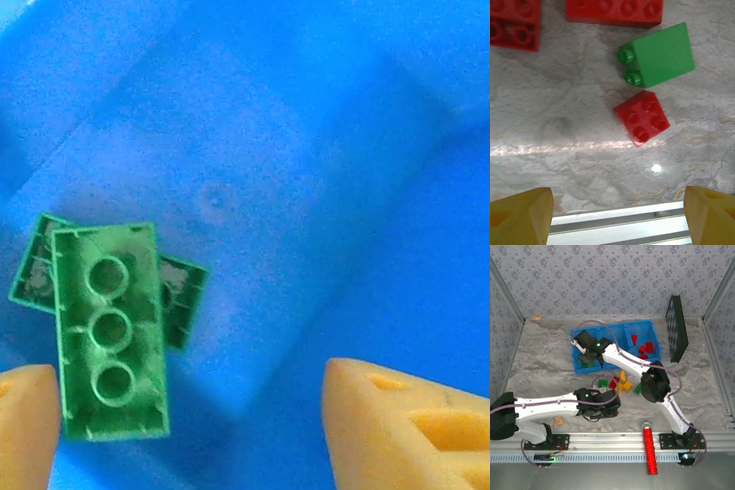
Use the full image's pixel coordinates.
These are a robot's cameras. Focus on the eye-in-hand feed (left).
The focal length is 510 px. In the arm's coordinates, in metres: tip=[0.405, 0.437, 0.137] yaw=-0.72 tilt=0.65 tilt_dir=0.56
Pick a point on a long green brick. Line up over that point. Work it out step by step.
Long green brick: pixel (108, 330)
Spot straight below the gripper: (146, 348)
Offset right in the picture ≈ -0.012 m
Offset up in the picture ≈ 0.006 m
Picture right, in the arm's axes = (cos(yaw), sin(yaw)) = (cos(-0.72), sin(-0.72)) = (0.752, -0.659)
Picture up, in the arm's axes = (-sin(yaw), cos(yaw)) = (0.659, 0.752)
Move = offset right * picture right + offset up * picture up = -0.012 * (0.752, -0.659) + 0.006 * (0.659, 0.752) = (-0.005, 0.012) m
Target = tip + move = (0.405, 0.437) + (-0.005, 0.012) = (0.400, 0.449) m
Distance to move = sqrt((-0.005)^2 + 0.012^2) = 0.013 m
Lined up to begin with (within 0.02 m)? 0.013 < 0.02, so yes
